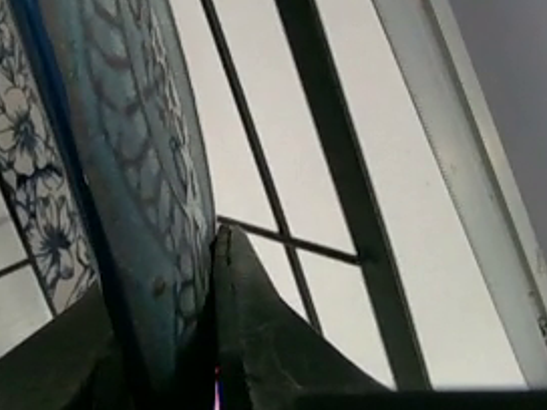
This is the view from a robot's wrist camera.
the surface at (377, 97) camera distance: 368 mm.
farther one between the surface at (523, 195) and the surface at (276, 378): The surface at (523, 195).
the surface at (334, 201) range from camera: 364 mm.
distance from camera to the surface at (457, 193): 404 mm.
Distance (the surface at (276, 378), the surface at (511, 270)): 371 mm.
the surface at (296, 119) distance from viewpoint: 350 mm.
